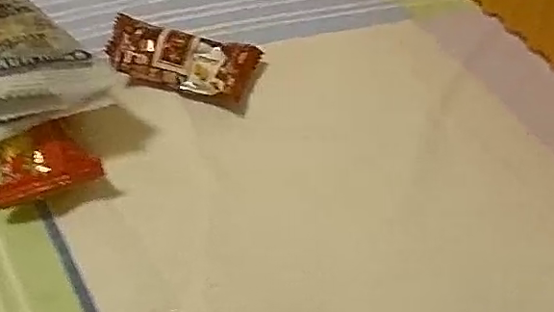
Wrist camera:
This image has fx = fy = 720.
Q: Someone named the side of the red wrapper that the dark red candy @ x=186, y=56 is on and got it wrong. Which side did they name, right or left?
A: left
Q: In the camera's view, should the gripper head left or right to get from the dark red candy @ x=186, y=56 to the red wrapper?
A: left
